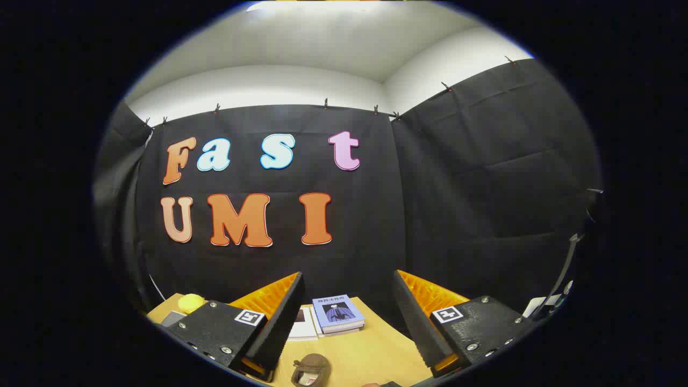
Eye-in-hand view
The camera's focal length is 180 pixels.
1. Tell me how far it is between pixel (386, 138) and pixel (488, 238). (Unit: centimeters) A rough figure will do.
Estimated: 98 centimeters.
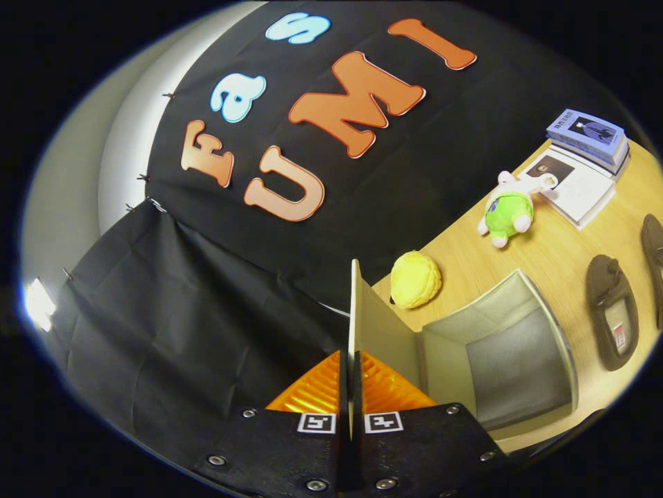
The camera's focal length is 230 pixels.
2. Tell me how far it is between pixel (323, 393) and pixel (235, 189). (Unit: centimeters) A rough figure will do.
Estimated: 92 centimeters.
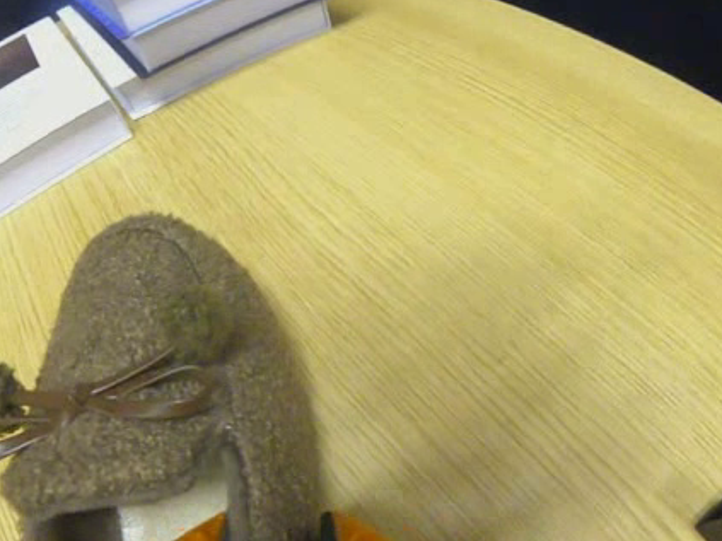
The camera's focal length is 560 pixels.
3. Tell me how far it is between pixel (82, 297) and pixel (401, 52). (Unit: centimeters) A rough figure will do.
Estimated: 28 centimeters.
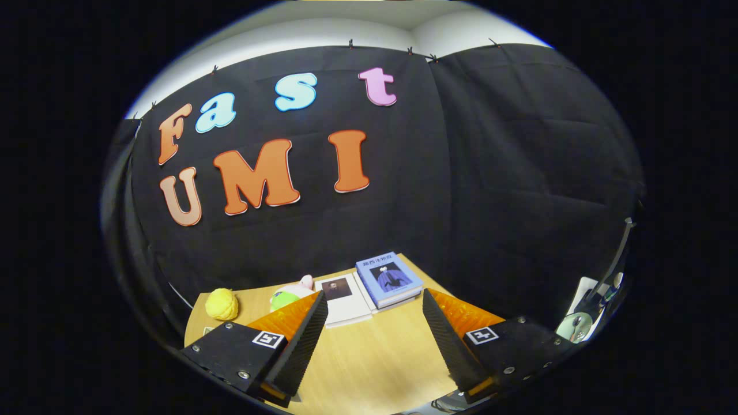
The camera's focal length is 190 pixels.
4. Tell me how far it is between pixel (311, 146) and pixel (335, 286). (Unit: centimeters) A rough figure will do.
Estimated: 66 centimeters.
